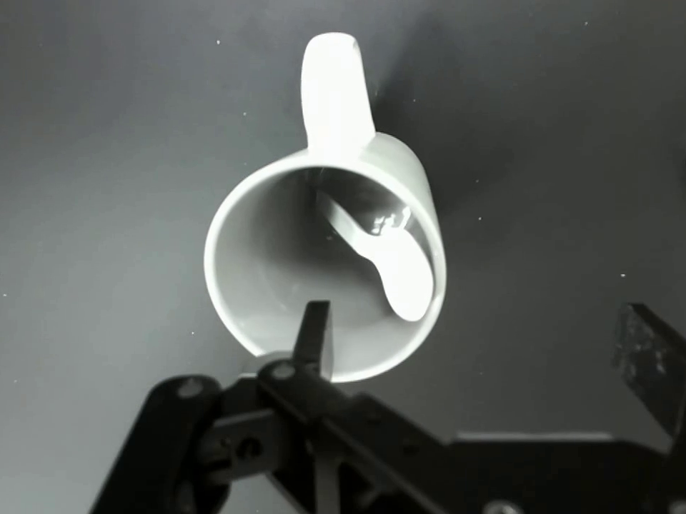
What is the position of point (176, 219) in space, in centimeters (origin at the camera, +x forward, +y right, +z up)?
(32.7, -10.1, 2.3)

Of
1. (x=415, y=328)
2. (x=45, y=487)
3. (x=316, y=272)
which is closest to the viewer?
(x=415, y=328)

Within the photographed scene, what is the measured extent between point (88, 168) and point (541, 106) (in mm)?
262

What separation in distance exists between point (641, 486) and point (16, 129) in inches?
14.13

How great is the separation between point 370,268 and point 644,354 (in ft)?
0.54

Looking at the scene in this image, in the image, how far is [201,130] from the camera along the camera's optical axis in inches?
11.98

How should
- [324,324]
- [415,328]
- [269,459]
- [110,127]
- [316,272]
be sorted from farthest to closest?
[110,127], [316,272], [415,328], [324,324], [269,459]

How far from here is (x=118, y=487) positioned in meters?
0.08

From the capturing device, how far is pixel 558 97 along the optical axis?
263 millimetres

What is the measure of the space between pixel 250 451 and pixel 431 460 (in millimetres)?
51

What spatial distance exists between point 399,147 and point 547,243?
108mm

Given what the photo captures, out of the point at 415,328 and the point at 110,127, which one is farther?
the point at 110,127

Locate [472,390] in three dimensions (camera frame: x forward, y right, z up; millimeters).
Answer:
(337, 85, -87)

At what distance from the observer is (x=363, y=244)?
0.22 metres

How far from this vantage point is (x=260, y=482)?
0.40 metres

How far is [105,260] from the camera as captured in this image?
34.7cm

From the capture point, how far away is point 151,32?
11.38 inches

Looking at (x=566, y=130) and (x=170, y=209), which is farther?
(x=170, y=209)

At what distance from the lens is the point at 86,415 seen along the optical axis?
39.9cm

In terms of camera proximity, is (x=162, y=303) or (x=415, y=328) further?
(x=162, y=303)

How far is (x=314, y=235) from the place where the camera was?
290 mm

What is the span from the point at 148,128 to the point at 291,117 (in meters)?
0.08

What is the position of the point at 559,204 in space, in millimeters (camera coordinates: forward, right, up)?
(283, 120, 29)
